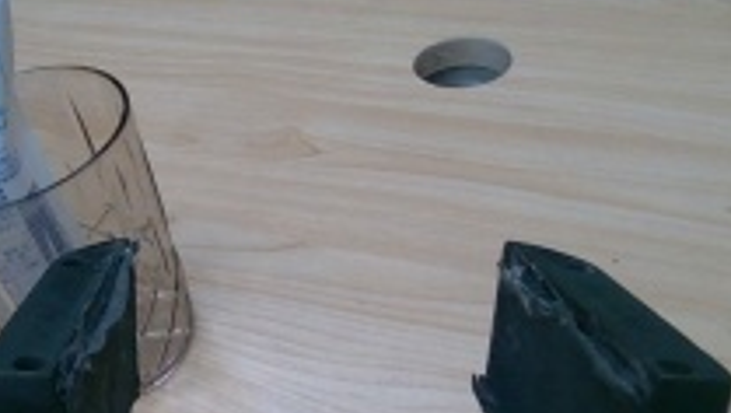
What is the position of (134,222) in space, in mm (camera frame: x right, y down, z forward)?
(-72, 5, 231)

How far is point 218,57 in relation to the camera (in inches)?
17.73

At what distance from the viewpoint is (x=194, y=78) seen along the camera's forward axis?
0.43 meters

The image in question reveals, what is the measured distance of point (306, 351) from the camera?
0.28m

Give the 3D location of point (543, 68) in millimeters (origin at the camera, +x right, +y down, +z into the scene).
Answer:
(86, -68, 402)

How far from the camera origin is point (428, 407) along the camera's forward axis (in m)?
0.26

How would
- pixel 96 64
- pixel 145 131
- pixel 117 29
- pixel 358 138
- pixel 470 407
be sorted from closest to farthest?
1. pixel 470 407
2. pixel 358 138
3. pixel 145 131
4. pixel 96 64
5. pixel 117 29

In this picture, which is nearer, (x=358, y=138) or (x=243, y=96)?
(x=358, y=138)

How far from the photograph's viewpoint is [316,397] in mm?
261

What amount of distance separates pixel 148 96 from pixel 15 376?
381 millimetres

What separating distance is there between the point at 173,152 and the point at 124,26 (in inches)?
6.30

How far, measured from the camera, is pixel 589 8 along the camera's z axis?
0.44 metres

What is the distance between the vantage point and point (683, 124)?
1.167 feet

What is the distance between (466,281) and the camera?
296 millimetres

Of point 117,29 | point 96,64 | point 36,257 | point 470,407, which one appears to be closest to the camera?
point 36,257

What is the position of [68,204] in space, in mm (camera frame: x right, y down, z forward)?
(-84, -1, 206)

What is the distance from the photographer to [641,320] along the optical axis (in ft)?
0.28

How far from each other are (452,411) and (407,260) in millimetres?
73

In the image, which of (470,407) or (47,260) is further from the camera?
(470,407)

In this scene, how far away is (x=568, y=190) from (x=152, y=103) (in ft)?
0.75

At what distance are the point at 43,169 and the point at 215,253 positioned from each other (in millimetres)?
111

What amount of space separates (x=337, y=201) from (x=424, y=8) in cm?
17.5

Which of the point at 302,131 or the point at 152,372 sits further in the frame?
the point at 302,131
